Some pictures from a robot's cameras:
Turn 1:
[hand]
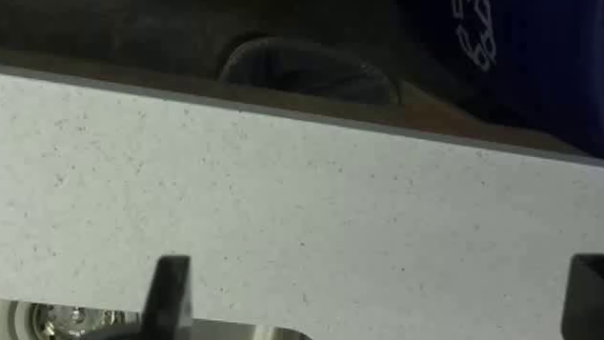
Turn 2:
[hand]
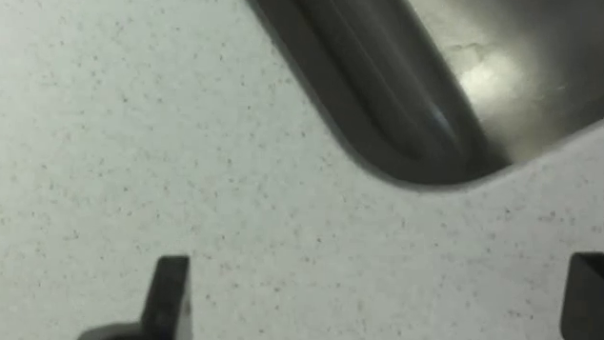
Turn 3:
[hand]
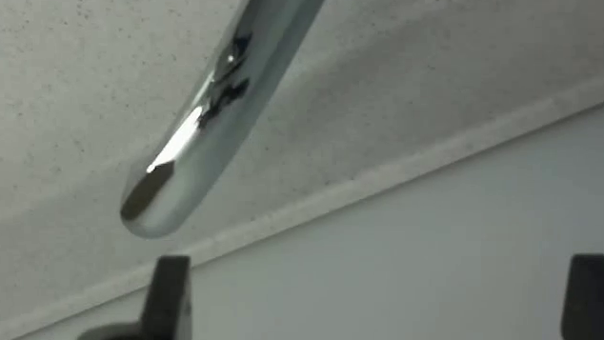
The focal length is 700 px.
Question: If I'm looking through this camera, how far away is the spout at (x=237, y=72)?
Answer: 0.243 meters

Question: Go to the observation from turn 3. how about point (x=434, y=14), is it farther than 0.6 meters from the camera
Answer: no

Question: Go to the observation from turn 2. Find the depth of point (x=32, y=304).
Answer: 0.356 meters

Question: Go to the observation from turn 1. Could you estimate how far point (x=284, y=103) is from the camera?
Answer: 0.494 meters

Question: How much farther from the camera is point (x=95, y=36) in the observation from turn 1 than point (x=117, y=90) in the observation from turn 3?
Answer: 0.830 meters

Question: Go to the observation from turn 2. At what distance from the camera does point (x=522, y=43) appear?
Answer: 0.400 meters

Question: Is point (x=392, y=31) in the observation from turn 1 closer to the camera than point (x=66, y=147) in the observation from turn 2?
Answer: no

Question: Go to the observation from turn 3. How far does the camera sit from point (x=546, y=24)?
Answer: 0.321 meters

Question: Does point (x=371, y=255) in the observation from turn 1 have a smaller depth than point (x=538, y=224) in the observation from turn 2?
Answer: no

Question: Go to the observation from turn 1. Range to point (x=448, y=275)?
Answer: 0.510 meters

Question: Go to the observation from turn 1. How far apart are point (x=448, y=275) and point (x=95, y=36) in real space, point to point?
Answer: 0.909 meters

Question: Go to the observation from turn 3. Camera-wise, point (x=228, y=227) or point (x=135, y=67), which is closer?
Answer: point (x=228, y=227)

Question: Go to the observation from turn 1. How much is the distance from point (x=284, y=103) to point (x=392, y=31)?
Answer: 0.878 meters

